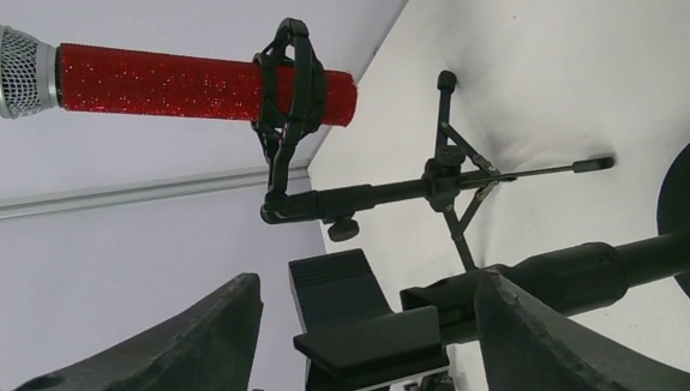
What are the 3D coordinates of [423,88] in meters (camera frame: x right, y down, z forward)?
(0.079, -0.110, 0.530)

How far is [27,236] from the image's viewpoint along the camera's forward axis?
0.881 metres

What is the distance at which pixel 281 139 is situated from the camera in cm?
33.9

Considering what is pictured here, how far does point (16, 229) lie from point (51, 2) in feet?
1.751

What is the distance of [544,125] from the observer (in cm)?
37.0

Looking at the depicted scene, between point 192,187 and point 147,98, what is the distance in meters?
0.666

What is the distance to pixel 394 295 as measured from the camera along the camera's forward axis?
2.209 feet

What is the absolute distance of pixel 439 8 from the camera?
483mm

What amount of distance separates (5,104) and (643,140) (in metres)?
0.363

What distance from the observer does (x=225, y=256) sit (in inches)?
37.73

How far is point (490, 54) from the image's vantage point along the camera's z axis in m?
0.419

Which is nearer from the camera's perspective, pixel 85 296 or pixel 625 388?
pixel 625 388

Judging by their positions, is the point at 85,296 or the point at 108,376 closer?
the point at 108,376

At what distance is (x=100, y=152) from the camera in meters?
0.797

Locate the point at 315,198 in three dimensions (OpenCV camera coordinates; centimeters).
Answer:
(-2.1, 0.2, 35.6)

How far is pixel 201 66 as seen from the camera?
33.5 cm

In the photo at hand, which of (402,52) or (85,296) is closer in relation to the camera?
(402,52)

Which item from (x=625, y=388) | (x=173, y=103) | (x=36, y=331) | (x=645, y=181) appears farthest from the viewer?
(x=36, y=331)

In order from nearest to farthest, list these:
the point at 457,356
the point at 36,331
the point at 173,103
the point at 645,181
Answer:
the point at 645,181, the point at 173,103, the point at 457,356, the point at 36,331

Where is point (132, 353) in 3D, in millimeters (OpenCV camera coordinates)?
(-36, 26, 87)

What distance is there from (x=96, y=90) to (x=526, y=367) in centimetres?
29.8

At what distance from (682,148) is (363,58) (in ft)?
1.528

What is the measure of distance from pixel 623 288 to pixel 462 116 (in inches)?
11.76
